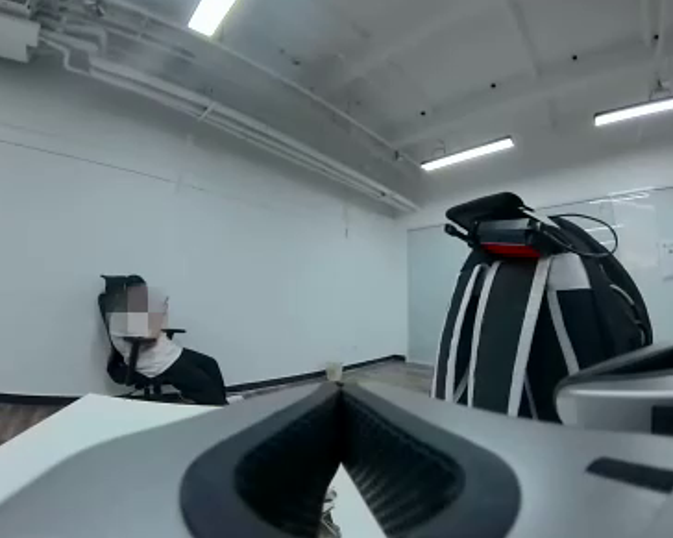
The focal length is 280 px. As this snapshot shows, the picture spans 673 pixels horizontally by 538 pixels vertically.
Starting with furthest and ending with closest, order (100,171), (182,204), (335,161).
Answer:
(335,161), (182,204), (100,171)

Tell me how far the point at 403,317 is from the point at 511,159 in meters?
3.256

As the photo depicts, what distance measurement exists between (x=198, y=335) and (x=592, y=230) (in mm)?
4950

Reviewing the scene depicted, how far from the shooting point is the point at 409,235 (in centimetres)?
499.1

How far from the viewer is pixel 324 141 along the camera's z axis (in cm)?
373.4

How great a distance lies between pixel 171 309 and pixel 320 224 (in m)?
2.194

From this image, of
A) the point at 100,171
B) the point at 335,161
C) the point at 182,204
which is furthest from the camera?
the point at 335,161

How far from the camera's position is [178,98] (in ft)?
6.735

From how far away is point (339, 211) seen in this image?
4.091 metres

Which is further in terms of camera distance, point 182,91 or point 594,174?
point 594,174

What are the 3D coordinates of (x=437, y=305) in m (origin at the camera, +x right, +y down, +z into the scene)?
(1.679, 0.629, 4.493)

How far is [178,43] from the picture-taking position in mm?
1864

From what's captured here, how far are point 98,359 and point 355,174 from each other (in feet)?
11.401

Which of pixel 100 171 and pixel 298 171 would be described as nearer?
pixel 100 171

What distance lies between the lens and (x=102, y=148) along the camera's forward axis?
1912 mm

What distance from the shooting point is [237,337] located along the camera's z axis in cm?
286.1

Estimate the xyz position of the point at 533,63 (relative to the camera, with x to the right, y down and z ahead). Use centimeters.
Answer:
(229.4, -236.4, 234.9)

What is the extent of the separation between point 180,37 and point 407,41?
2.191 meters

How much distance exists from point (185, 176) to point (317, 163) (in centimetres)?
154.1

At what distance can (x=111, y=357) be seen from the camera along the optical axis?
5.854 ft

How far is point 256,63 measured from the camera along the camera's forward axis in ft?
6.428

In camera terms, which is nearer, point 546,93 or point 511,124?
point 546,93

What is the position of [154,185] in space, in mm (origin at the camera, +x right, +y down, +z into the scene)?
(-1709, -763, 2282)
